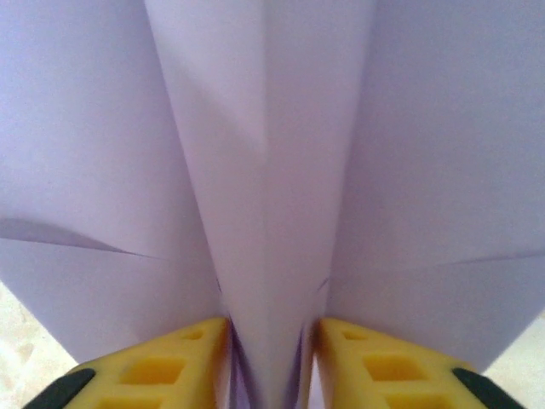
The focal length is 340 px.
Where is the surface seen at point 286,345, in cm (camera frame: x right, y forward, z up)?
(0.4, 8.9, -3.7)

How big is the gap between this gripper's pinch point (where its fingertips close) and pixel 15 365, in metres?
0.076

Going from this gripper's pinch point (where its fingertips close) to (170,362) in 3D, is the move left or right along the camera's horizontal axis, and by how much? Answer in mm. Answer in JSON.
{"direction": "left", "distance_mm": 22}

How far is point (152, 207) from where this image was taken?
0.088 meters

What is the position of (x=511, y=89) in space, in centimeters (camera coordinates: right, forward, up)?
(5.7, 8.0, 2.9)

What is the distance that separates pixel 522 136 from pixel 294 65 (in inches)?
2.34

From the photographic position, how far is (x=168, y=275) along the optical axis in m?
0.091

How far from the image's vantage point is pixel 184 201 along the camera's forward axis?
0.287ft

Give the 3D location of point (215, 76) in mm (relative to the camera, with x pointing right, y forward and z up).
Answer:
(-13, 76, 30)

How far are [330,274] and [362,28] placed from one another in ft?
0.202

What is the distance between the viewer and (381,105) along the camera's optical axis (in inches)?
3.21

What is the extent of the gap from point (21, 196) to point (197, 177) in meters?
0.048

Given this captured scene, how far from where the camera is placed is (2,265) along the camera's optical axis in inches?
3.60

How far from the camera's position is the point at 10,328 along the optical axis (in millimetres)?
94

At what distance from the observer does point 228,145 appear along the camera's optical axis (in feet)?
0.261

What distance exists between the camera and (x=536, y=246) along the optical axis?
88 millimetres

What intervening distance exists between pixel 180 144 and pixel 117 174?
18mm

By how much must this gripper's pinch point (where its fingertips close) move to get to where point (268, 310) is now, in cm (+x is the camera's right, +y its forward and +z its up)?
(-0.2, -0.9, 0.9)

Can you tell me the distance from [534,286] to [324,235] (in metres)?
0.059

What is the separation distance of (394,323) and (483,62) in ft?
0.230

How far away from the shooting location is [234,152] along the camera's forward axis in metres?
0.080
